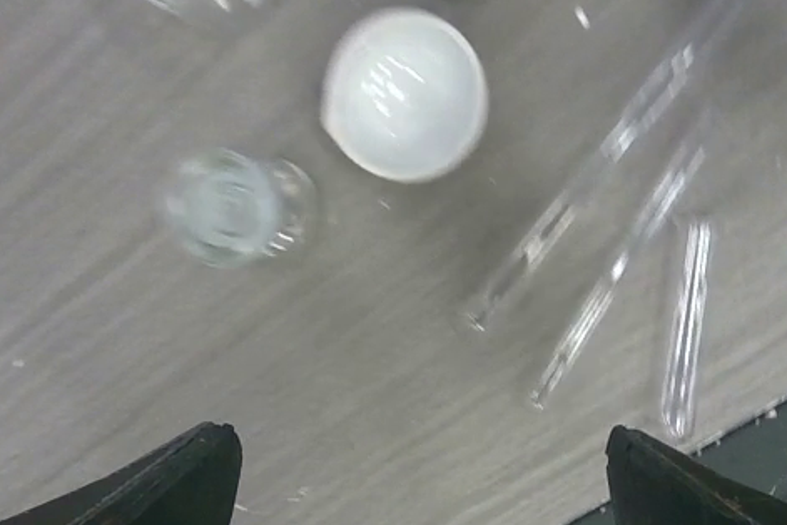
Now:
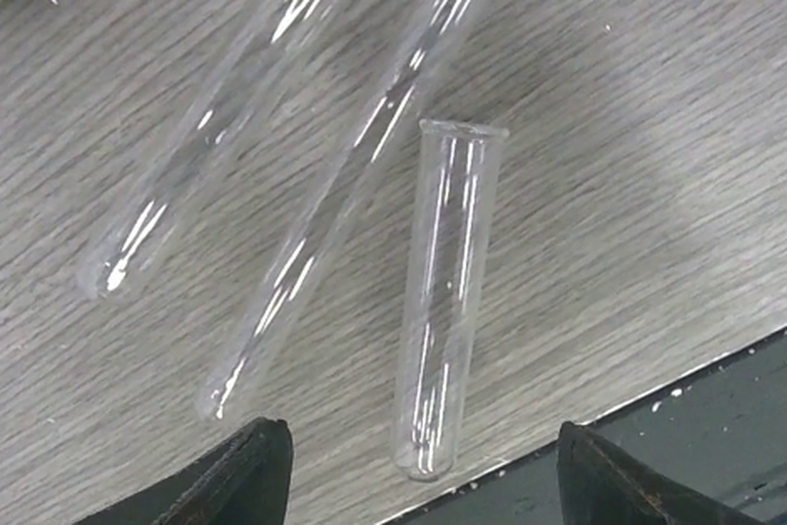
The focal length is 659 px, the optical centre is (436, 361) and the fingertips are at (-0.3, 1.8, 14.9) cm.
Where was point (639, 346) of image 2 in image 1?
out of view
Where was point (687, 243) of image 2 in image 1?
out of view
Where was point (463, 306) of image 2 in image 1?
[699, 327]
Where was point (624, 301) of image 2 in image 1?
out of view
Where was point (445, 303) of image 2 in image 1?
[687, 325]
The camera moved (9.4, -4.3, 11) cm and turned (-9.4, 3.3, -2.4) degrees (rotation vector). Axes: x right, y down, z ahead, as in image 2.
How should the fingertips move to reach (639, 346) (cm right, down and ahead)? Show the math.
In image 1: out of view, so can't triangulate
Estimated depth ≈ 18.8 cm
Right of the camera = (x - centre x) * depth / focal length = (639 - 436) * 18.8 / 659 = 5.8 cm
Down from the camera = (y - centre y) * depth / focal length = (346 - 361) * 18.8 / 659 = -0.4 cm
From the fingertips = (right, down, depth) - fingertips = (5.8, -0.4, 18.8) - (-0.3, 1.8, 14.9) = (6.1, -2.2, 3.9) cm
Between the fingers? no
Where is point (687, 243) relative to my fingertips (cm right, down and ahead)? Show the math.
In image 1: out of view, so can't triangulate
Estimated depth ≈ 17.8 cm
Right of the camera = (x - centre x) * depth / focal length = (687 - 436) * 17.8 / 659 = 6.8 cm
Down from the camera = (y - centre y) * depth / focal length = (243 - 361) * 17.8 / 659 = -3.2 cm
From the fingertips = (right, down, depth) - fingertips = (6.8, -3.2, 17.8) - (-0.3, 1.8, 14.9) = (7.1, -5.0, 2.9) cm
Between the fingers? no
